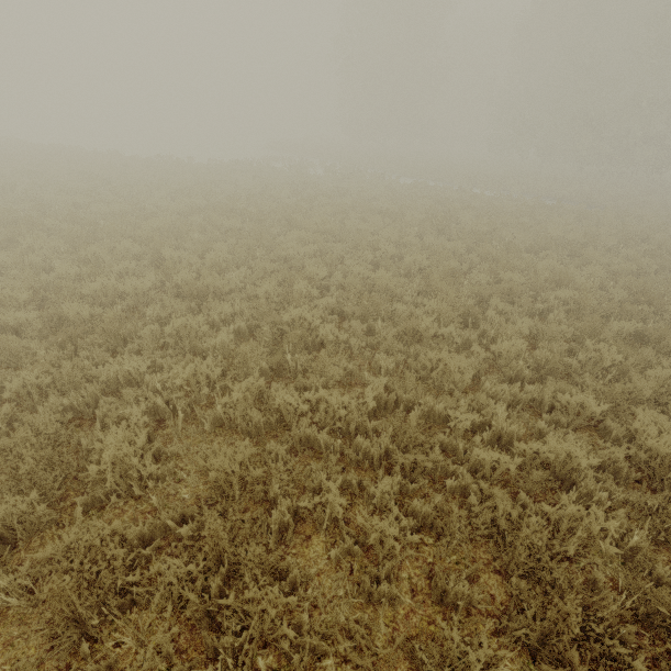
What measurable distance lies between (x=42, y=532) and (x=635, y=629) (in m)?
5.23

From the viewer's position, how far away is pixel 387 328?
21.0 feet

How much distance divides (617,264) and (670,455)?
887cm

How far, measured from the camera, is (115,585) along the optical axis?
292cm

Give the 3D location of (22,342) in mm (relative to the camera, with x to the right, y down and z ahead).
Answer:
(-4674, 97, 5310)

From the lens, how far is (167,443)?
4.40 meters

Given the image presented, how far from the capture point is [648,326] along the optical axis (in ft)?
23.1

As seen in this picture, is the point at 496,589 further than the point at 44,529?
No

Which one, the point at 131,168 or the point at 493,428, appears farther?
the point at 131,168

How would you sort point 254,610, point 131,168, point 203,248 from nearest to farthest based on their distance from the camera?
point 254,610, point 203,248, point 131,168

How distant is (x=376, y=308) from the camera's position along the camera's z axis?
6651 mm

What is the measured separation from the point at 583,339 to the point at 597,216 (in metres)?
13.6

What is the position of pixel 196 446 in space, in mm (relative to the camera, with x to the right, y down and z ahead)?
(-1726, 1375, 4383)

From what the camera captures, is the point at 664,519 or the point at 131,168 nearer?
the point at 664,519

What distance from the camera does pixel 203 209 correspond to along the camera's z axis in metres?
13.5

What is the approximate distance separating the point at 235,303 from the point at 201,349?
5.42 ft

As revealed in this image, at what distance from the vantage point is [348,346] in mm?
6381

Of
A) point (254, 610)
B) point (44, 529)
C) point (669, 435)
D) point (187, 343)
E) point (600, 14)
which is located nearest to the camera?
point (254, 610)

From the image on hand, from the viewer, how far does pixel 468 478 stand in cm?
388
